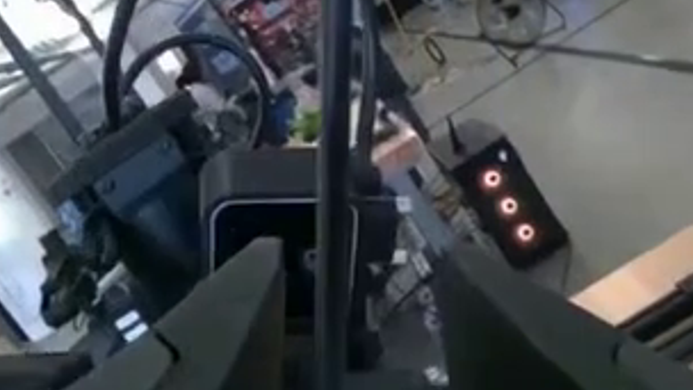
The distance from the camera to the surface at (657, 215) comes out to 2.6 m.
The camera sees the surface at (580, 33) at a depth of 5.1 m.
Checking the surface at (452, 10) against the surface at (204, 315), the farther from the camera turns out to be the surface at (452, 10).
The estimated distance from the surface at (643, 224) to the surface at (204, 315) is 2.8 m.
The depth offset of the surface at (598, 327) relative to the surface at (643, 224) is -2.5 m.
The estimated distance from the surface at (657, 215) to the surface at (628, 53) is 1.9 m.
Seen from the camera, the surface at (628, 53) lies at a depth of 4.2 m.
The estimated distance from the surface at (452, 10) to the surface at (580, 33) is 1.1 m.
